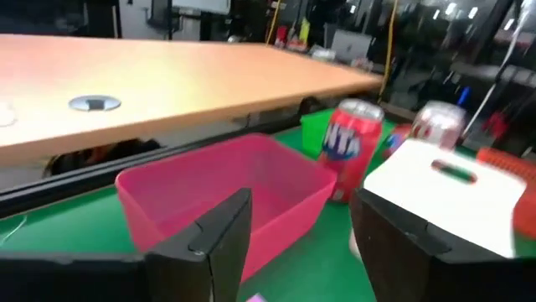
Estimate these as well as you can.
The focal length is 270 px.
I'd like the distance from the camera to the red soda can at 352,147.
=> It's 0.316 m away.
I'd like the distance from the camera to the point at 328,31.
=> It's 2.910 m away.
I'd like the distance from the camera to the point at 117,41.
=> It's 0.967 m away.
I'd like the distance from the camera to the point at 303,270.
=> It's 0.260 m away.
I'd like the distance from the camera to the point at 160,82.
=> It's 0.619 m away.
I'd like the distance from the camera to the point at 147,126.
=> It's 0.441 m away.
